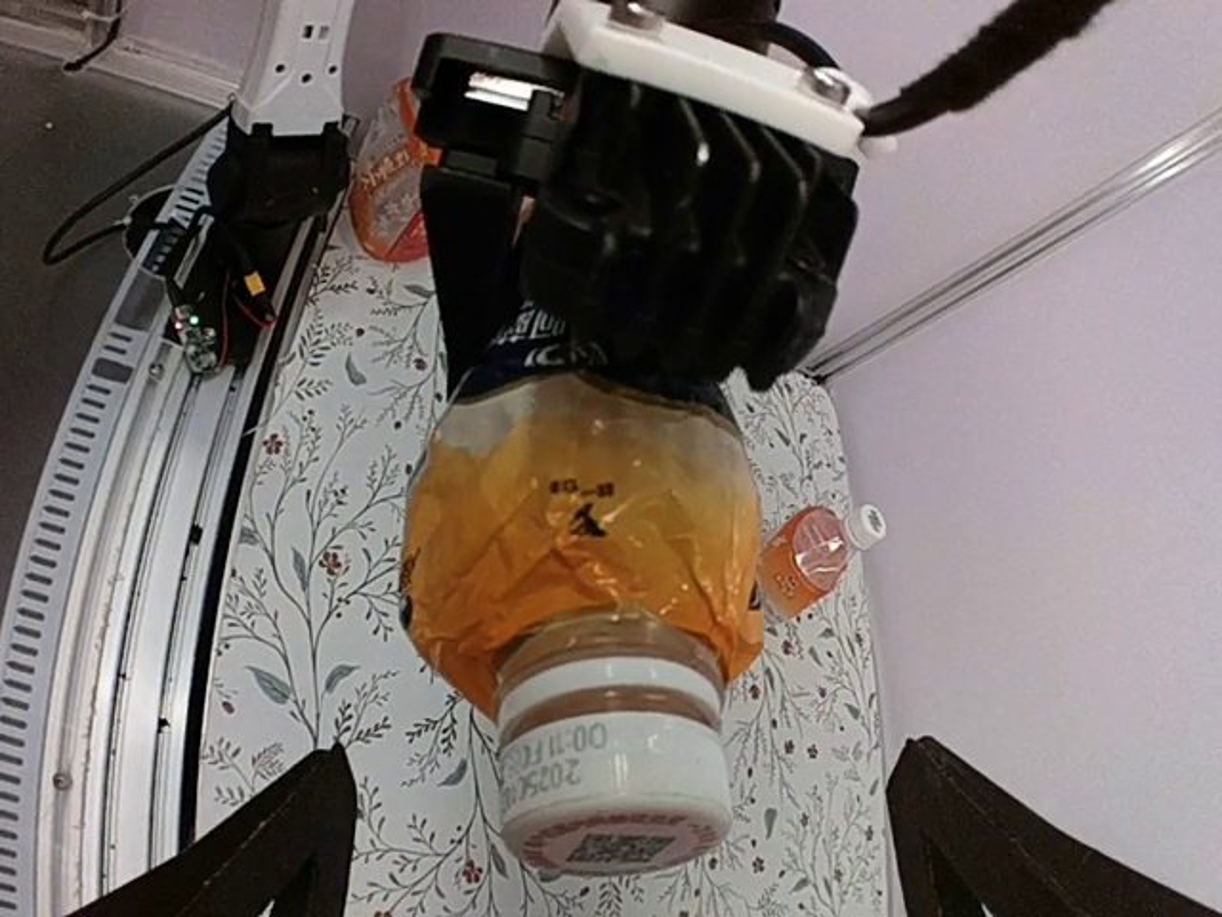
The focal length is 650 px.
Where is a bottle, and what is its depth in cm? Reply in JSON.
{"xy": [804, 562], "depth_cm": 47.5}
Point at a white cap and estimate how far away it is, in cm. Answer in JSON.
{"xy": [608, 793], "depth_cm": 6.3}
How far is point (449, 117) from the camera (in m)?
0.12
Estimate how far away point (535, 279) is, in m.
0.07
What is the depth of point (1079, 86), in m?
0.49
